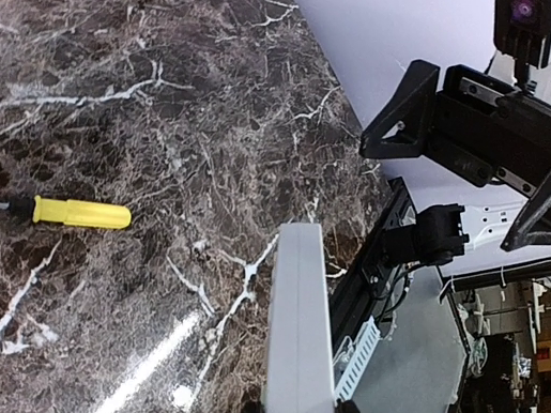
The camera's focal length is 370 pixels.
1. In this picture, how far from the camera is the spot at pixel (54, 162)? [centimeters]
~25.3 cm
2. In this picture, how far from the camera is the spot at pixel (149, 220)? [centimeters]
~30.8 cm
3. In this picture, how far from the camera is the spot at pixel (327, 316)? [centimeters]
~11.6 cm
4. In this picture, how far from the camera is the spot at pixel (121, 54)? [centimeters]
~32.1 cm
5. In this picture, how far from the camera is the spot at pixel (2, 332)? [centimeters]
~19.3 cm
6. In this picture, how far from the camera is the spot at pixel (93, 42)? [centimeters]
~29.9 cm
